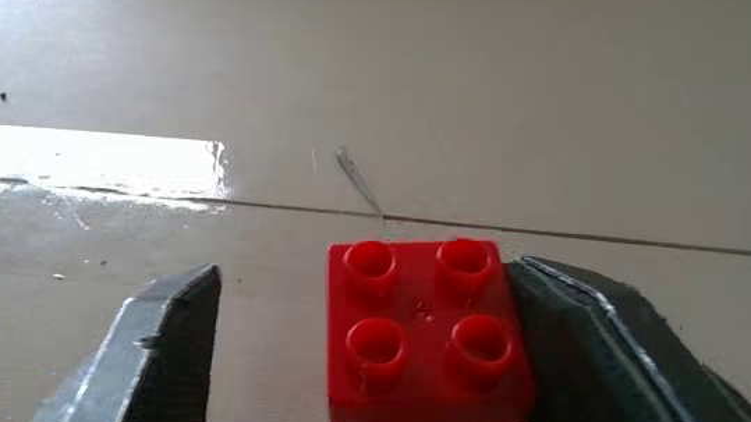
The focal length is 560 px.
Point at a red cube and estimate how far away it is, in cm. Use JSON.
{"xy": [428, 358], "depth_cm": 8.5}
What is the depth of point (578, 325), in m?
0.073
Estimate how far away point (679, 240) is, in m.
0.148
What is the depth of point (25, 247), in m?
0.149
